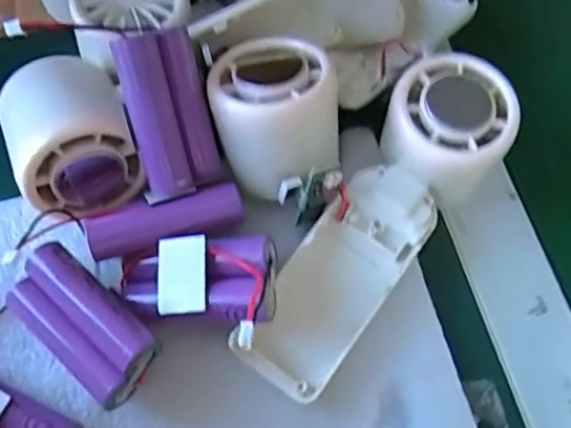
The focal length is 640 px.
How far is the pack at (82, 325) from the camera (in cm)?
25.9
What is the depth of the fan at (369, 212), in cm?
29.2
